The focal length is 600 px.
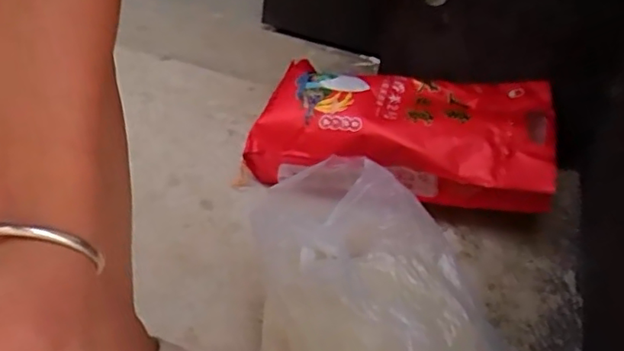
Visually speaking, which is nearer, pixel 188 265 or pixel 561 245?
pixel 188 265

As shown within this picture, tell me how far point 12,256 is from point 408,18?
91.6 cm

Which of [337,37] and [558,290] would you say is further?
[337,37]

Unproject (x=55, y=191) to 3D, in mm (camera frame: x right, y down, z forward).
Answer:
(-115, 7, 276)

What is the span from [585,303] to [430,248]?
1.120 ft

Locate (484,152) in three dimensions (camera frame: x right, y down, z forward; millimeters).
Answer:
(243, -33, 841)

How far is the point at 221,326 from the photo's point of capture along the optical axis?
0.75 m

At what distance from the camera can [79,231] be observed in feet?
0.90

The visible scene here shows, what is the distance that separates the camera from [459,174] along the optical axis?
0.84m

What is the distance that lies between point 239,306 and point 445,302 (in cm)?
26.4

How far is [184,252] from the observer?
818 millimetres

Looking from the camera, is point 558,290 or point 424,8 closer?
point 558,290

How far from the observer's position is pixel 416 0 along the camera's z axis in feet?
3.49

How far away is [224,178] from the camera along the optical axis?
937mm

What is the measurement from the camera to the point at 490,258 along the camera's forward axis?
861mm

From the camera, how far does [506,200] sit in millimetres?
841

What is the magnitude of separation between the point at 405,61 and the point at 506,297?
0.43 m

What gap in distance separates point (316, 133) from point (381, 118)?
95mm

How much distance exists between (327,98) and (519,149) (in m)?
0.28

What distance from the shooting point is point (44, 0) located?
0.976 ft

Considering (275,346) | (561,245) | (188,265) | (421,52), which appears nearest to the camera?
(275,346)

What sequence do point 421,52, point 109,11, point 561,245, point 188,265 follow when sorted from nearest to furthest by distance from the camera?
point 109,11 < point 188,265 < point 561,245 < point 421,52

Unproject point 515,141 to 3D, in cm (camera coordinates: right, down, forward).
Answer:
(29.0, -4.8, 84.6)
